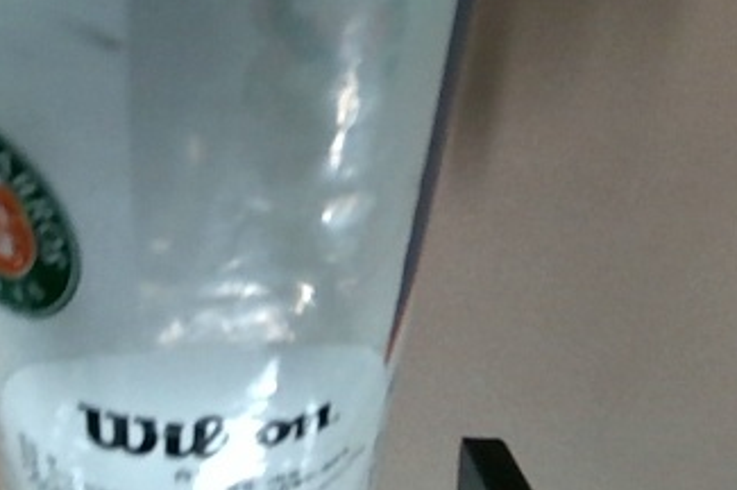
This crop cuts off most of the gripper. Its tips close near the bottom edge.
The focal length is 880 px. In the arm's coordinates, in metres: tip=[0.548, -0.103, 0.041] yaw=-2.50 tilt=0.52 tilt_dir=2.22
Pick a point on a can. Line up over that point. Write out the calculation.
Can: at (207, 55)
Spot straight below the gripper: (201, 487)
Error right in the picture ~ 0.007 m
Error up in the picture ~ 0.105 m
Picture right, in the arm's axes = (cos(yaw), sin(yaw)) = (cos(-2.50), sin(-2.50)) = (-0.801, -0.598)
Picture up, in the arm's axes = (-sin(yaw), cos(yaw)) = (0.598, -0.801)
Move = error right * picture right + error up * picture up = 0.007 * (-0.801, -0.598) + 0.105 * (0.598, -0.801) = (0.057, -0.088) m
Target = tip + move = (0.548, -0.103) + (0.057, -0.088) = (0.605, -0.191) m
Distance to move = sqrt(0.057**2 + (-0.088)**2) = 0.105 m
Lined up before the move (within 0.02 m)? 0.105 >= 0.02, so no
